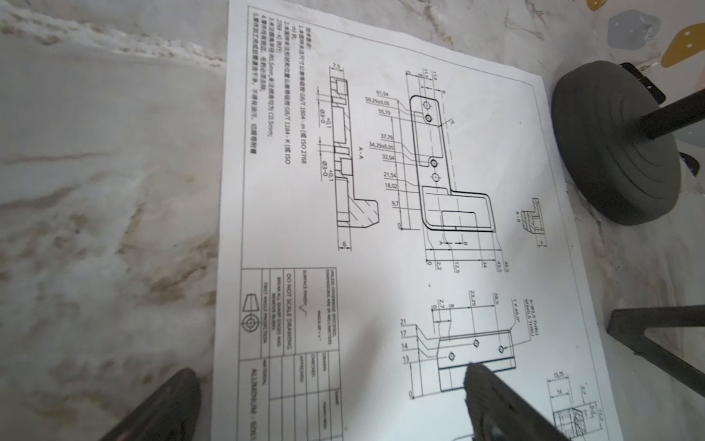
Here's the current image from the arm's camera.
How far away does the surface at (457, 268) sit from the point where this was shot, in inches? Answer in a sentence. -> The depth is 5.9 inches.
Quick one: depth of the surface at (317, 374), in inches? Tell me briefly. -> About 4.3 inches.
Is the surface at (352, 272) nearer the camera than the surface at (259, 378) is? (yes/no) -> No.
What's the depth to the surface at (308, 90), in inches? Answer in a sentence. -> That's 5.2 inches.
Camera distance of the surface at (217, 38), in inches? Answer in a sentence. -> It's roughly 4.7 inches from the lens.
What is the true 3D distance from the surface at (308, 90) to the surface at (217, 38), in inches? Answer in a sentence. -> That's roughly 1.7 inches.
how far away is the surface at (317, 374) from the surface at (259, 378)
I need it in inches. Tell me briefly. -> Approximately 0.8 inches.
